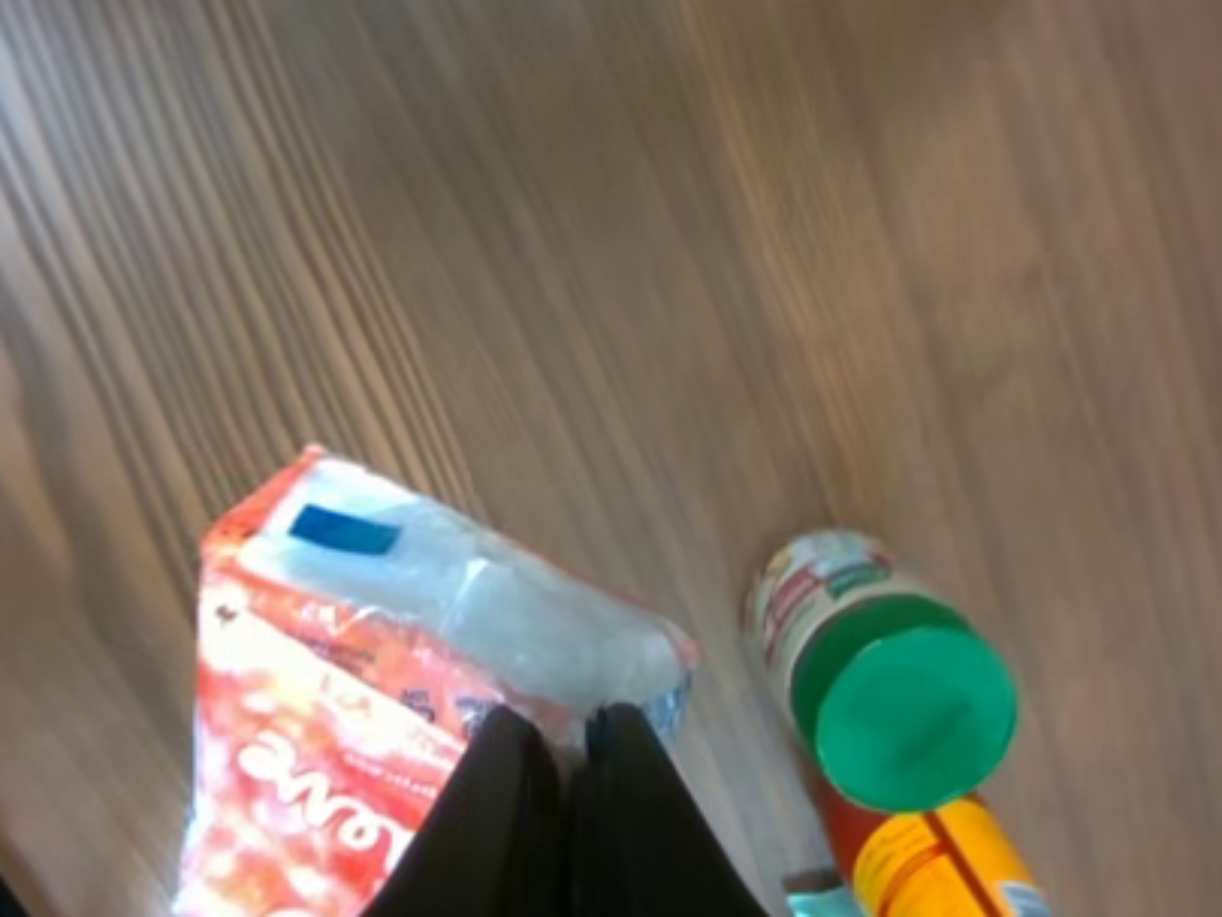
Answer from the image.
Prompt: Tell me the actual length of the bottle at <885, 671>.
1. 9.9 cm
2. 17.9 cm
Response: 1

Prompt: Confirm or deny: the bottle at <885, 671> is wider than 4 cm.
1. No
2. Yes
Response: 2

Prompt: Find the distance between the bottle at <885, 671> and the camera.
1. 15.3 cm
2. 7.9 cm
3. 4.0 cm
4. 29.7 cm
Response: 4

